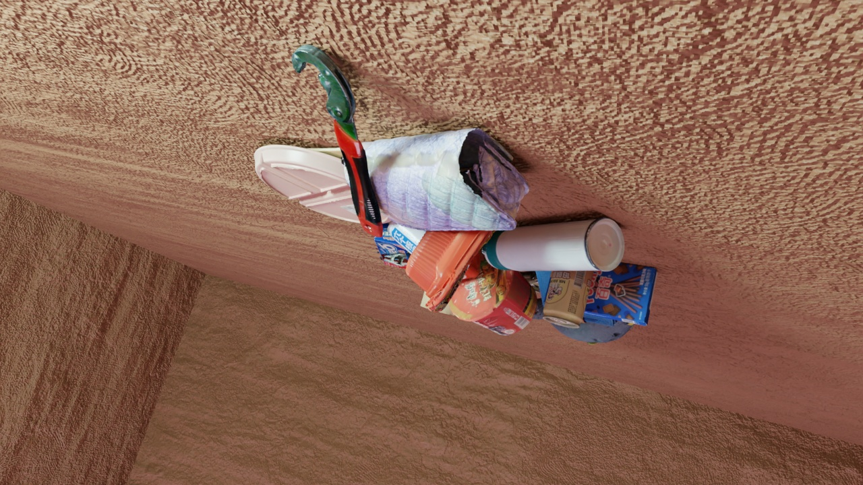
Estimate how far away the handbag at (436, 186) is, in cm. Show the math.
Opposite edges: (374, 188), (524, 177)
Actual span across the view: about 17.0 cm
Apparent span = sqrt((524 - 374)^2 + (188 - 177)^2) = 150 px
Focal length: about 620 px
Distance = focal length * actual span / apparent span = 620 * 17.0 / 150 = 70.3 cm
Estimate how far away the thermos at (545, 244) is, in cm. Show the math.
Opposite edges: (483, 248), (625, 246)
Actual span across the view: about 19.6 cm
Apparent span = sqrt((625 - 483)^2 + (248 - 246)^2) = 142 px
Distance = focal length * actual span / apparent span = 620 * 19.6 / 142 = 85.6 cm
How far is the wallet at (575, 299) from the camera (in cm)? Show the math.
Opposite edges: (547, 321), (615, 321)
Actual span across the view: about 11.3 cm
Apparent span = 615 - 547 = 68 px
Distance = focal length * actual span / apparent span = 620 * 11.3 / 68 = 103.0 cm
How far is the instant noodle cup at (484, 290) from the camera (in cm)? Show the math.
Opposite edges: (459, 283), (533, 318)
Actual span across the view: about 14.4 cm
Apparent span = sqrt((533 - 459)^2 + (318 - 283)^2) = 82 px
Distance = focal length * actual span / apparent span = 620 * 14.4 / 82 = 108.9 cm
